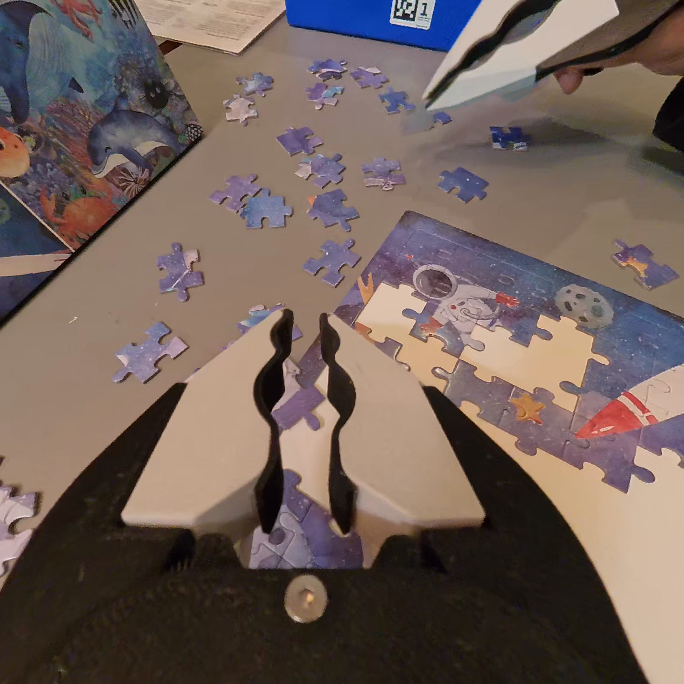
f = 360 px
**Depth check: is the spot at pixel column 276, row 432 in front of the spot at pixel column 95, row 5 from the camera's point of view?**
Yes.

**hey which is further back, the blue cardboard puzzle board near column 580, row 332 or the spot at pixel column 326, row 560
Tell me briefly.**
The blue cardboard puzzle board near column 580, row 332, by depth.

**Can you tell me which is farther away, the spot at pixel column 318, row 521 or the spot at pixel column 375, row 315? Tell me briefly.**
The spot at pixel column 375, row 315, I'd say.

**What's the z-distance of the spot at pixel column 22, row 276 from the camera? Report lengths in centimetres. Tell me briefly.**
The camera is 20.5 centimetres from the spot at pixel column 22, row 276.

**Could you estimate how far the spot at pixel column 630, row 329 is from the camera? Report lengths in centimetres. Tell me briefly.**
The spot at pixel column 630, row 329 sits about 23.1 centimetres away.

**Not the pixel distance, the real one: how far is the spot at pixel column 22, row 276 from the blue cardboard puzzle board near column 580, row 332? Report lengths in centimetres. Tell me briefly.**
roughly 33.8 centimetres

